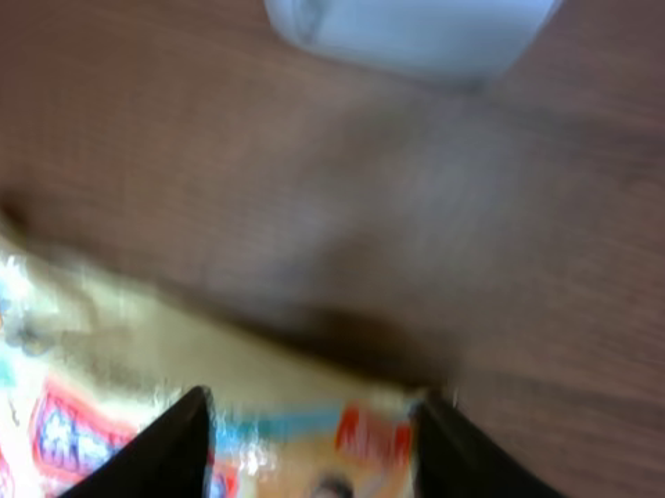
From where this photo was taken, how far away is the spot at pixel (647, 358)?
187 mm
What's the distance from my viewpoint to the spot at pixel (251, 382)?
200 mm
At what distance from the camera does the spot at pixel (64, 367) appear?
204 mm
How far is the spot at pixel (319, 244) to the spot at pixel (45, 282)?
130 mm
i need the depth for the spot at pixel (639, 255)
183 mm
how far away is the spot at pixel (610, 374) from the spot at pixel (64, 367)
240 mm
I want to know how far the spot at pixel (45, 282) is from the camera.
202 mm
